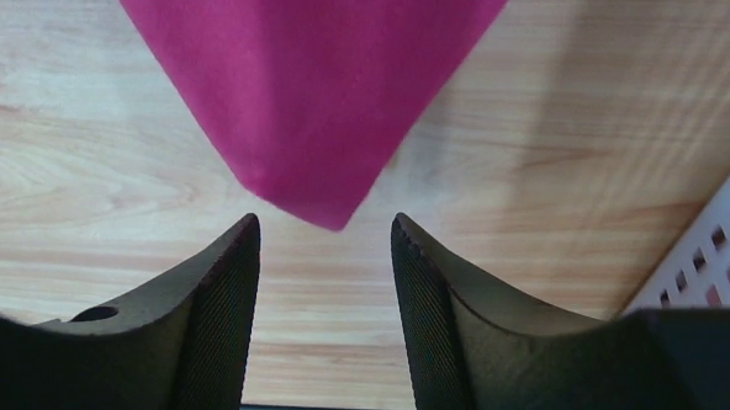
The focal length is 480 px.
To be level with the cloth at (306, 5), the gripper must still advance 2.6 centimeters.
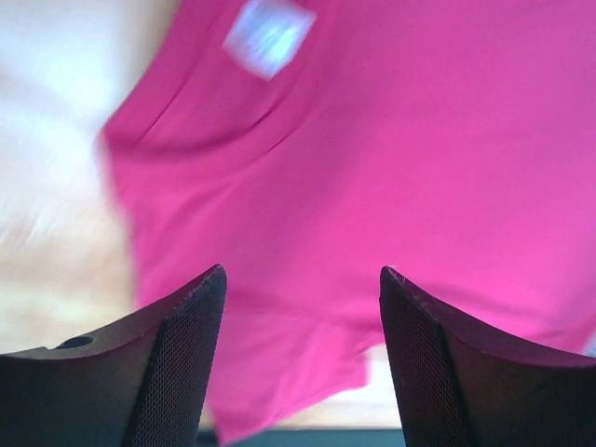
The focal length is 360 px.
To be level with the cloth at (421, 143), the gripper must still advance 12.8 centimeters.
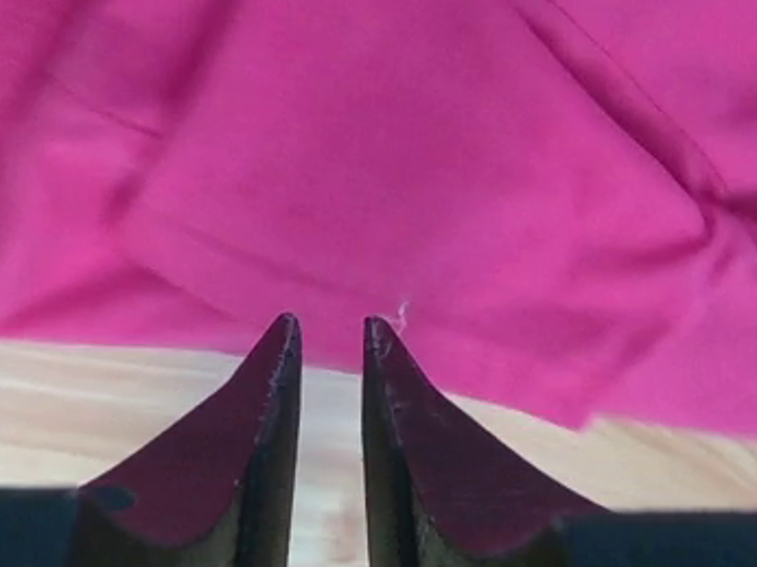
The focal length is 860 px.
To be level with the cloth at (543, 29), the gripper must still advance 11.5 centimeters.
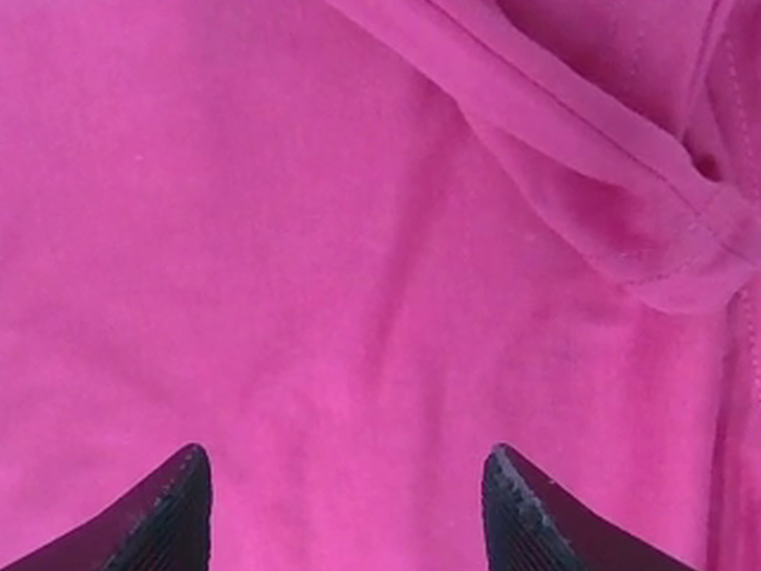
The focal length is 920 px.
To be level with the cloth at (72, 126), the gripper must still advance 13.0 centimeters.
